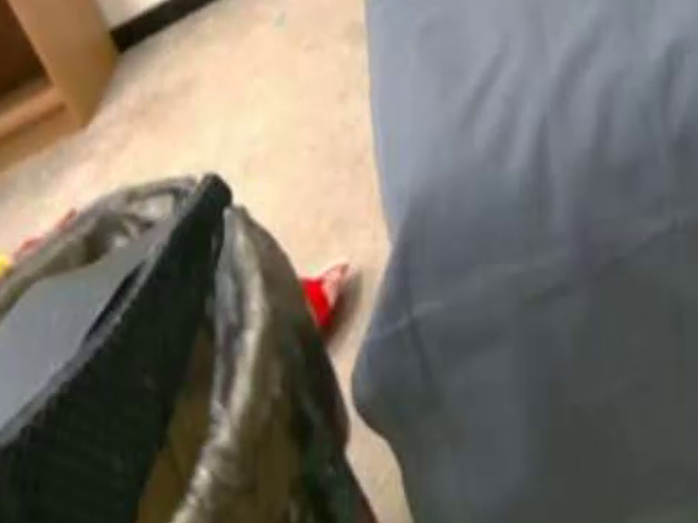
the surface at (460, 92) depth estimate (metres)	0.336
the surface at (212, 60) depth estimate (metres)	1.511
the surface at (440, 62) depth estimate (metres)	0.362
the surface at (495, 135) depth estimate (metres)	0.310
